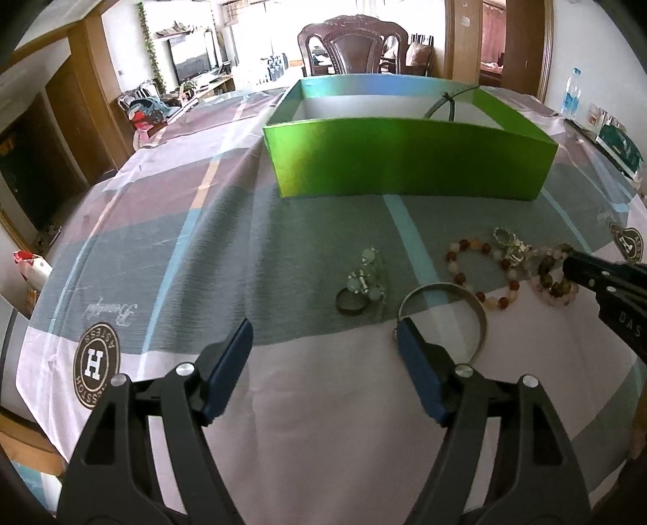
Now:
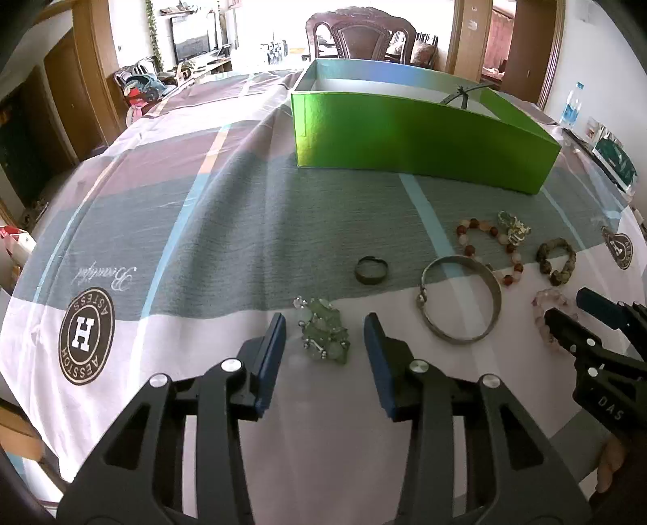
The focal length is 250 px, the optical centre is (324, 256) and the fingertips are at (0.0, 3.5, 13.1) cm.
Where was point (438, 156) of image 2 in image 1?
[424, 174]
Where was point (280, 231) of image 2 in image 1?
[260, 268]
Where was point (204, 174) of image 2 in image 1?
[195, 210]
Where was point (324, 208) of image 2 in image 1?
[305, 241]
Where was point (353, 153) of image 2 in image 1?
[335, 179]
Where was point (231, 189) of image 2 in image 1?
[217, 227]
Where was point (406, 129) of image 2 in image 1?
[389, 149]
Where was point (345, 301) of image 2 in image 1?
[320, 337]
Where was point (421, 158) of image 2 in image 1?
[407, 177]
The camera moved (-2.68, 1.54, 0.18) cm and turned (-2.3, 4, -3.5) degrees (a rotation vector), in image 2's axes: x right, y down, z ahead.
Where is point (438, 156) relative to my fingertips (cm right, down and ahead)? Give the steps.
Match in image 1: (424, 174)
Lens distortion: too large to triangulate
Depth ≈ 19.3 cm
Right of the camera ≈ 10.3 cm
Down from the camera ≈ -8.9 cm
From the fingertips = (right, down, depth) − fingertips = (10.3, -8.9, 19.3) − (0.0, 3.5, 13.1) = (10.3, -12.4, 6.2) cm
If I closed now, would that point be between the fingertips? no
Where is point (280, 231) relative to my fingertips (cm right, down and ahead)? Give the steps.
Match in image 1: (260, 268)
Lens distortion: small
Corrected for the turn = (260, 268) rotated by (2.3, -4, 3.5) degrees = (241, 254)
Shift in x = 241 − 280 = -39 px
Pixels from centre = 241 − 324 = -83 px
Depth = (focal length × move right − pixels from centre × move ahead) ÷ shift = (250 × (-2.68) − (-83) × 0.18) ÷ (-39) = (-670 − (-14.94)) ÷ (-39) = -655.06 ÷ (-39) = 16.8 cm
Right of the camera = (x − centre x) × depth ÷ focal length = (280 − 324) × 16.8 ÷ 250 = -3.0 cm
Down from the camera = (y − centre y) × depth ÷ focal length = (231 − 256) × 16.8 ÷ 250 = -1.7 cm
From the fingertips = (right, down, depth) − fingertips = (-3.0, -1.7, 16.8) − (0.0, 3.5, 13.1) = (-3.0, -5.2, 3.7) cm
If I closed now, would that point be between the fingertips? no
